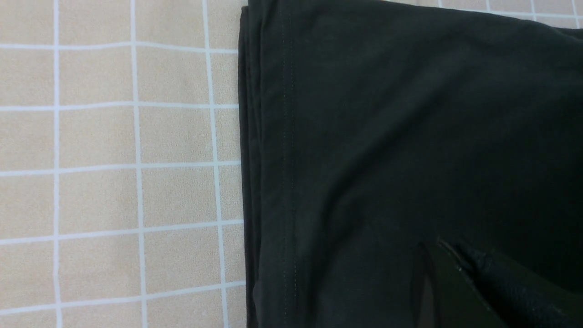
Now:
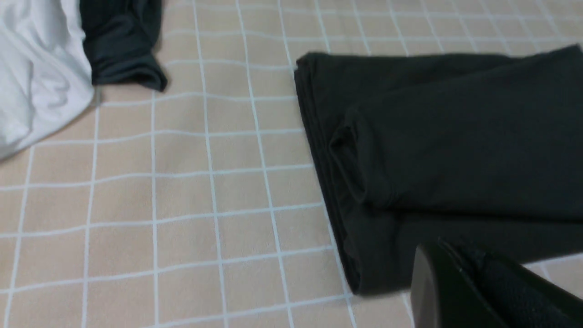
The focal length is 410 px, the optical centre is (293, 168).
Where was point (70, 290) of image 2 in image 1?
[37, 185]
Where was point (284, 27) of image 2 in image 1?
out of view
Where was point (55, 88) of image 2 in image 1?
out of view
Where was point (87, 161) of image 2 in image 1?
[47, 20]
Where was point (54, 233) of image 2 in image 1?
[13, 115]
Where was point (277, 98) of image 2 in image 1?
out of view
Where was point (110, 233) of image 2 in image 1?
[82, 120]
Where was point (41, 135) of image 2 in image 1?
out of view
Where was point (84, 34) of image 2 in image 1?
out of view
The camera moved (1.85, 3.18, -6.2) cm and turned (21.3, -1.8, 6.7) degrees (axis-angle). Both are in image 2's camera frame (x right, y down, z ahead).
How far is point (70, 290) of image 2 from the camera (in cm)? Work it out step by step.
Match in image 1: (37, 185)
Lens distortion: small
With the camera's turn undone = (37, 185) rotated by (-21.3, 1.8, -6.7) degrees = (42, 379)
Shift in y = 379 − 290 = 89 px
Pixels from centre = 379 − 168 = 211 px
Depth = (focal length × move down − pixels from centre × move ahead) / shift = (410 × 3.18 − 211 × (-6.2)) / 89 = (1303.8 − (-1308.2)) / 89 = 2612 / 89 = 29.3 cm
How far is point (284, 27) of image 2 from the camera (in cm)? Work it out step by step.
Match in image 1: out of view, so can't triangulate
Estimated depth ≈ 45.2 cm
